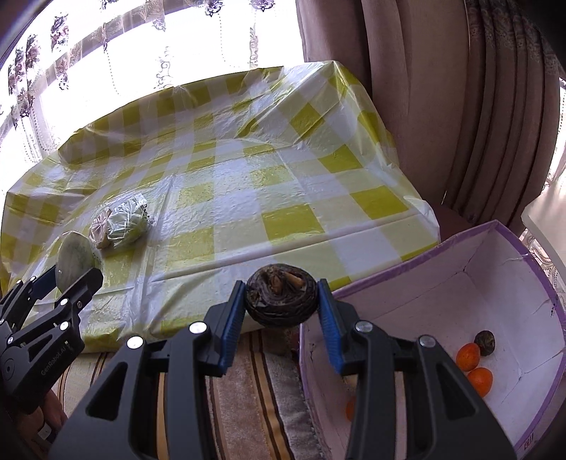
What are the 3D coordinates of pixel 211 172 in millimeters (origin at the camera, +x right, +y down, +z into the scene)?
(-122, -105, 351)

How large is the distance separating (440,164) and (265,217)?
712 mm

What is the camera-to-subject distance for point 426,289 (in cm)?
25.5

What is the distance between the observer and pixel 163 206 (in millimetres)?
290

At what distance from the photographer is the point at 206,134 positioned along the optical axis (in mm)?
487

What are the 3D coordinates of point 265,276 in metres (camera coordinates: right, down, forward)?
(-0.009, 0.022, 0.112)

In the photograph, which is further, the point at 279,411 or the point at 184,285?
the point at 184,285

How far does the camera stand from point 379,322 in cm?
24.7

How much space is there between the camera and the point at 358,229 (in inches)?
8.55

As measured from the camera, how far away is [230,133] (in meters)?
0.476

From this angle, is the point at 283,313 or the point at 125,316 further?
the point at 125,316

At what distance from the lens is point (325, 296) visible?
0.336 ft

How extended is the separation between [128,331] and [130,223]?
129 mm

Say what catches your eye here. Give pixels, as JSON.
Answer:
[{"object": "purple box", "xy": [500, 229]}]

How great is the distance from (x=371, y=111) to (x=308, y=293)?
29.9 cm

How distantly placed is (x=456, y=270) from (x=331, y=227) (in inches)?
9.23

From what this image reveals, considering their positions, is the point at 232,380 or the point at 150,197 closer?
the point at 232,380

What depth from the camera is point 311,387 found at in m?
0.118
